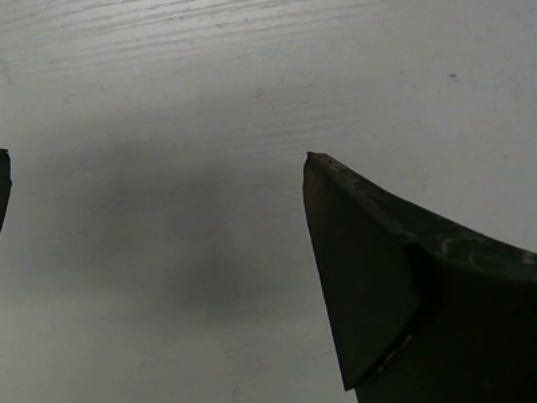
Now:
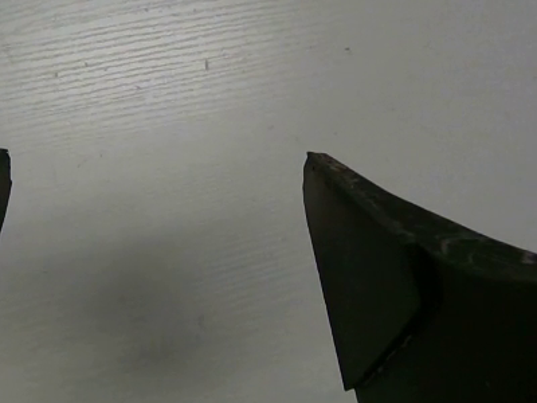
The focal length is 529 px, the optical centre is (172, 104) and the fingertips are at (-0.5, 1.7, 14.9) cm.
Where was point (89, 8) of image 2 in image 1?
[106, 16]
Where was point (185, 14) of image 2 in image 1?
[235, 24]
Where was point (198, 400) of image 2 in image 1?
out of view
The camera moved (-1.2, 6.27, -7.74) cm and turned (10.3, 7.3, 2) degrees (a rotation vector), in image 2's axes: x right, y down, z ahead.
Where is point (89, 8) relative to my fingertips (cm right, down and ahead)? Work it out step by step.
Same point in image 1: (106, 16)
Lens distortion: small
Corrected for the turn = (106, 16) rotated by (-10.3, -7.3, -2) degrees = (36, 115)
Disparity in y = 115 - 8 = 107 px
Pixels from centre = 115 - 104 = 11 px
Depth = (focal length · move down - pixels from centre · move ahead) / disparity = (529 · 6.27 - 11 · (-7.74)) / 107 = (3316.83 - (-85.14)) / 107 = 3401.97 / 107 = 31.8 cm
Right of the camera = (x - centre x) · depth / focal length = (89 - 172) · 31.8 / 529 = -5.0 cm
Down from the camera = (y - centre y) · depth / focal length = (8 - 104) · 31.8 / 529 = -5.8 cm
From the fingertips = (right, down, depth) - fingertips = (-5.0, -5.8, 31.8) - (-0.5, 1.7, 14.9) = (-4.5, -7.5, 16.9) cm
If I closed now, would that point be between the fingertips? no
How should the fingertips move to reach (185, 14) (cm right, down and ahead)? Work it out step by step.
Same point in image 1: (235, 24)
Lens distortion: small
Corrected for the turn = (235, 24) rotated by (-10.3, -7.3, -2) degrees = (166, 119)
Disparity in y = 119 - 14 = 105 px
Pixels from centre = 119 - 104 = 15 px
Depth = (focal length · move down - pixels from centre · move ahead) / disparity = (529 · 6.27 - 15 · (-7.74)) / 105 = (3316.83 - (-116.1)) / 105 = 3432.93 / 105 = 32.7 cm
Right of the camera = (x - centre x) · depth / focal length = (185 - 172) · 32.7 / 529 = 0.8 cm
Down from the camera = (y - centre y) · depth / focal length = (14 - 104) · 32.7 / 529 = -5.6 cm
From the fingertips = (right, down, depth) - fingertips = (0.8, -5.6, 32.7) - (-0.5, 1.7, 14.9) = (1.3, -7.3, 17.8) cm
If I closed now, would that point be between the fingertips? no
